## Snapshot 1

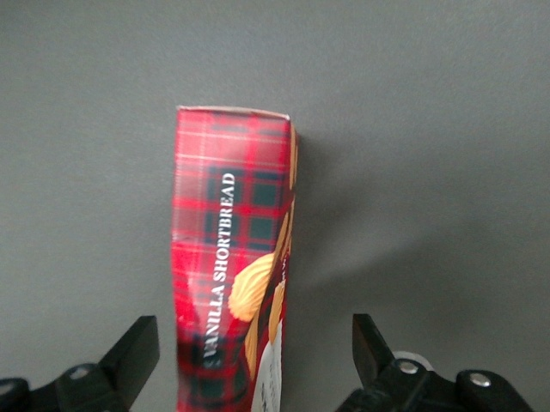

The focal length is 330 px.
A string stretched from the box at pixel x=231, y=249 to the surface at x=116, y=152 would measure 0.15 metres.
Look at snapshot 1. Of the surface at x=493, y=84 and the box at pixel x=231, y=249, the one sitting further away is the surface at x=493, y=84.
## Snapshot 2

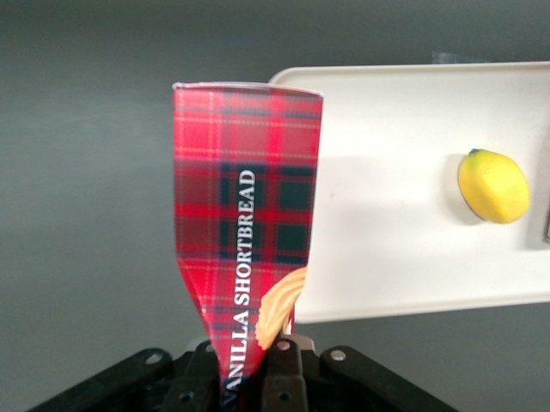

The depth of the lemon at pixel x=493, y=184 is 0.33 metres.
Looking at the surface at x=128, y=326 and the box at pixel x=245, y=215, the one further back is the surface at x=128, y=326.
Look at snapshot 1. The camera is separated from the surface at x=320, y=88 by 0.21 metres.
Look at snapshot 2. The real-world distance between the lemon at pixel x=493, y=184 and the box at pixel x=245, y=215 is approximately 0.32 metres.
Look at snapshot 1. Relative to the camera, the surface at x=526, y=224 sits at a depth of 0.21 metres.
